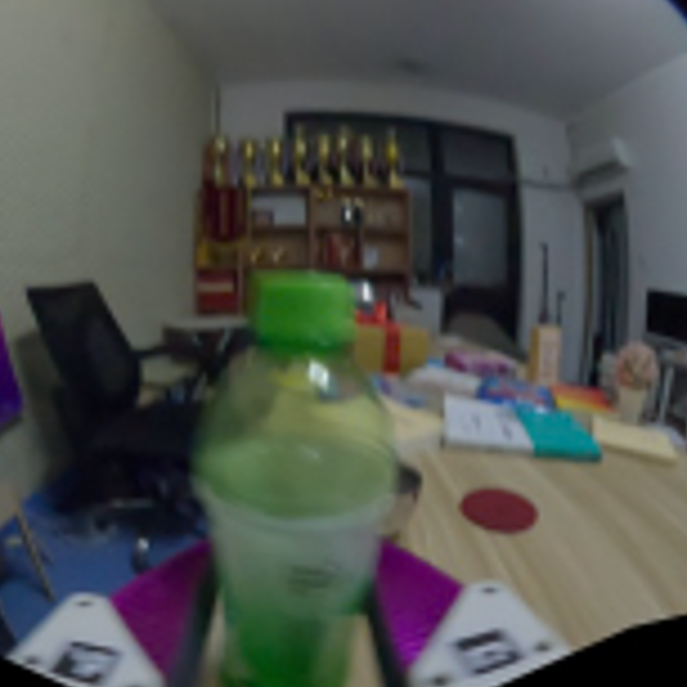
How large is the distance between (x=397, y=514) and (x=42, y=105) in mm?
1853

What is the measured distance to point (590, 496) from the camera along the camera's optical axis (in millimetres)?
378

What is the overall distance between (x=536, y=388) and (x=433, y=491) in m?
0.508

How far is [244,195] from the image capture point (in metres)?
2.994

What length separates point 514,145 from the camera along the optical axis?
3350 millimetres

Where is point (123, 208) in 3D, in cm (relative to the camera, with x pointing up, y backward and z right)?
(79.0, -184.8, -118.5)

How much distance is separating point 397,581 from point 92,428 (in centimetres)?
129.6

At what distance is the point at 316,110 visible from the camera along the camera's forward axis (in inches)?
125.58

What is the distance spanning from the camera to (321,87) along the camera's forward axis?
3.155 m

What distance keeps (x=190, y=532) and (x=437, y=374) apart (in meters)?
1.051

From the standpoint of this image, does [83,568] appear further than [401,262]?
No

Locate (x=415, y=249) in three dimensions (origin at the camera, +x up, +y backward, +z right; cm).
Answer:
(85.3, -344.2, 66.1)

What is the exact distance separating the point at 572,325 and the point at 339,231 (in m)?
2.606

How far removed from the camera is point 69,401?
0.955 meters

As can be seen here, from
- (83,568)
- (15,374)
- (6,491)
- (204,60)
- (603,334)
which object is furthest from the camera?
(603,334)

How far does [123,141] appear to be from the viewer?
5.658 ft

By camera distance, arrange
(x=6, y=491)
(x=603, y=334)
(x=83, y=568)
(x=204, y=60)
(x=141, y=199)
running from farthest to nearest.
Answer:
1. (x=603, y=334)
2. (x=204, y=60)
3. (x=141, y=199)
4. (x=83, y=568)
5. (x=6, y=491)

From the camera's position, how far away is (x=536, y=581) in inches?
9.73

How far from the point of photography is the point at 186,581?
0.093 meters

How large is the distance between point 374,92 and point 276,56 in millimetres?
1011

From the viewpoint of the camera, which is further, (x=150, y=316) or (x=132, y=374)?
(x=150, y=316)

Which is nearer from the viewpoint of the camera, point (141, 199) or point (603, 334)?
point (141, 199)

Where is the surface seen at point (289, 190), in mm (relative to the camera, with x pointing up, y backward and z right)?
(1281, -3081, -410)
